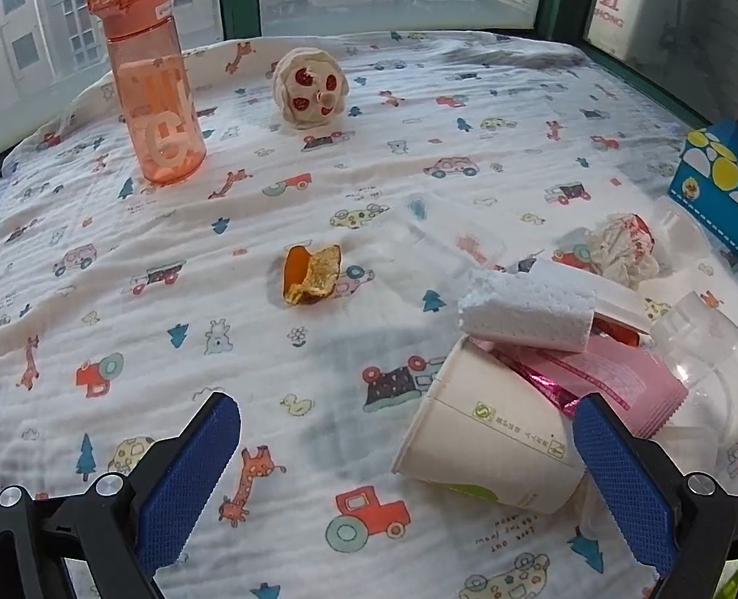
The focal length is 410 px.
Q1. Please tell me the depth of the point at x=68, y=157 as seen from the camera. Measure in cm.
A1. 41.7 cm

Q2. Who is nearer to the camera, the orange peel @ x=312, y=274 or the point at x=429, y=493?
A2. The point at x=429, y=493

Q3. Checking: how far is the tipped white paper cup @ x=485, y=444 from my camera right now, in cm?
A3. 16.7 cm

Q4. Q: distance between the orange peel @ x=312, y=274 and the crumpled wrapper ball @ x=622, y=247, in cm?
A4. 22.7 cm

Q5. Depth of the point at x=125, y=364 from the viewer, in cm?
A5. 25.1 cm

